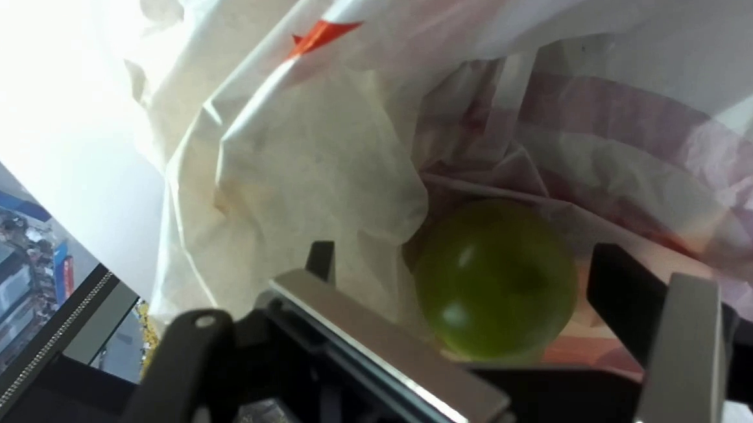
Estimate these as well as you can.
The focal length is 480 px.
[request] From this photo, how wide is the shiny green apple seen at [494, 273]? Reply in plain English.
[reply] 6.1 centimeters or so.
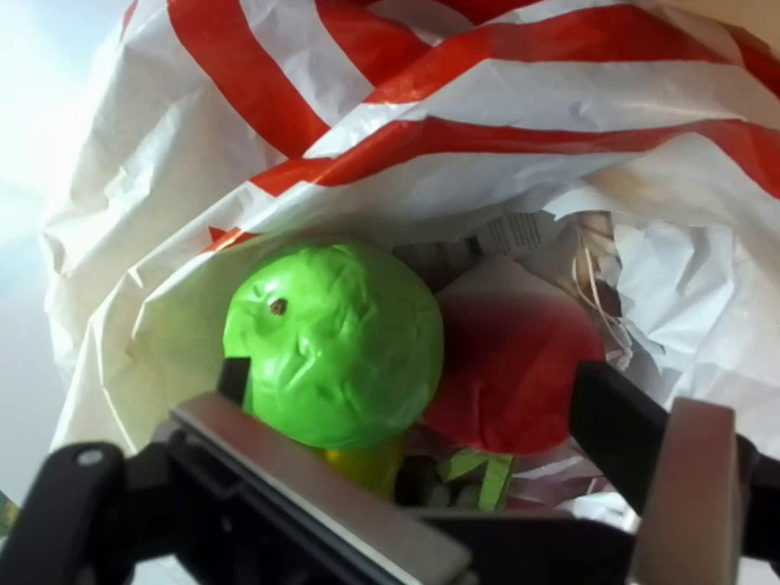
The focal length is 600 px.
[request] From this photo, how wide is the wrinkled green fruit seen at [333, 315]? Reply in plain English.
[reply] 7.4 centimeters or so.
